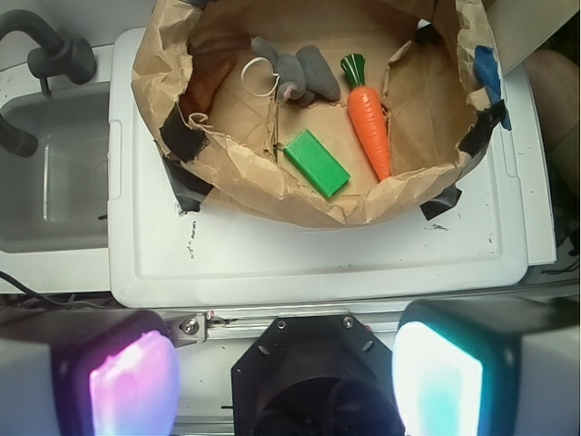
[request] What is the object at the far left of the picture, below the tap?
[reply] A grey sink
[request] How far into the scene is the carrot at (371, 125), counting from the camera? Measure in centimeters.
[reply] 26.7 centimeters, roughly.
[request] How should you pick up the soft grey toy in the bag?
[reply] Gently, gripping its body
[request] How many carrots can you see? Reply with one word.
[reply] One
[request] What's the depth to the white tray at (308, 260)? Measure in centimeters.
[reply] The white tray at (308, 260) sits about 28.8 centimeters away.
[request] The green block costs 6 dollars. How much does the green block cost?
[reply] The green block costs 6 dollars.
